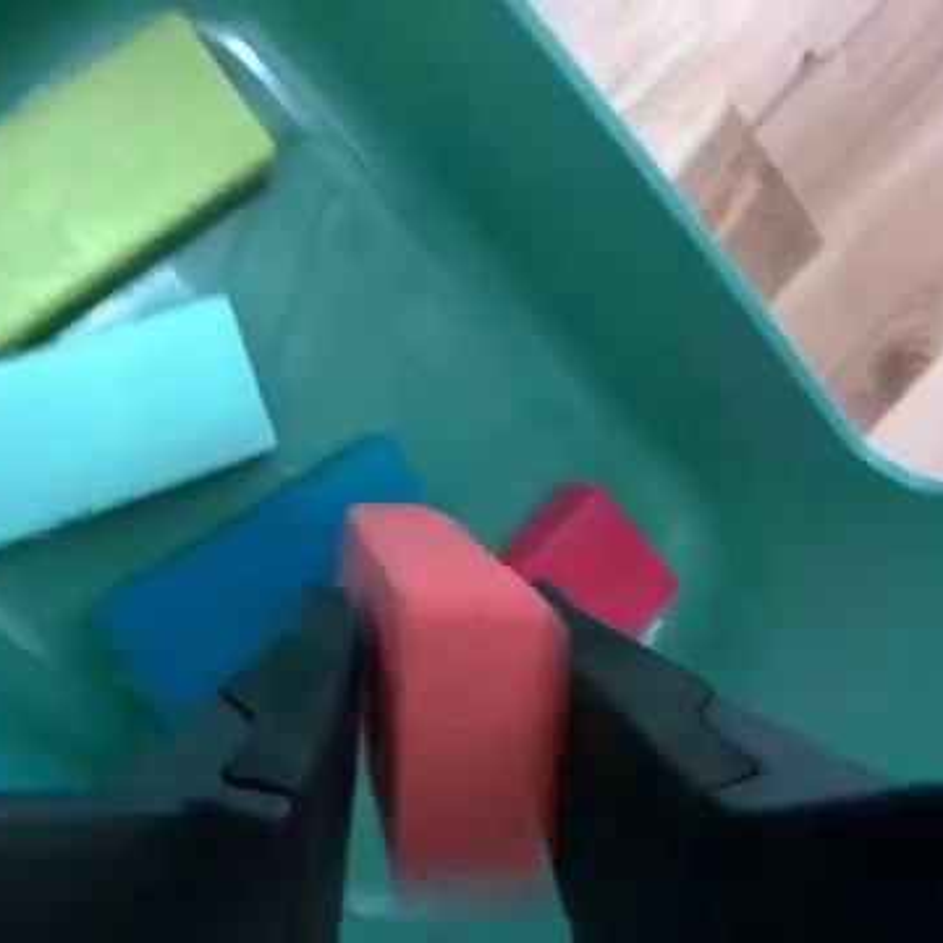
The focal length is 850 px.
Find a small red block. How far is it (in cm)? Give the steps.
Location: (590, 556)
Edge pixels: (536, 510), (663, 612)
Apparent size = √((663 - 536)² + (612 - 510)²) = 163 px
Actual size ≈ 3.4 cm
Depth = focal length × actual size / apparent size = 850 × 3.4 / 163 = 17.7 cm
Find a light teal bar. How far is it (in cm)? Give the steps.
Location: (72, 457)
Edge pixels: (48, 348), (102, 512)
Apparent size = √((102 - 48)² + (512 - 348)²) = 173 px
Actual size ≈ 2.9 cm
Depth = focal length × actual size / apparent size = 850 × 2.9 / 173 = 14.2 cm
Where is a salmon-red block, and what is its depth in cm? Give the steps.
Location: (451, 687)
Edge pixels: (381, 704), (567, 674)
Apparent size = √((567 - 381)² + (704 - 674)²) = 188 px
Actual size ≈ 1.8 cm
Depth = focal length × actual size / apparent size = 850 × 1.8 / 188 = 8.1 cm
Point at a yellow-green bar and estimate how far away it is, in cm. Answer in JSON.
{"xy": [74, 179], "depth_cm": 14.0}
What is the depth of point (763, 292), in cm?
19.7
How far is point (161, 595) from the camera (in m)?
0.147
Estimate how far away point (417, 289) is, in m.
0.172
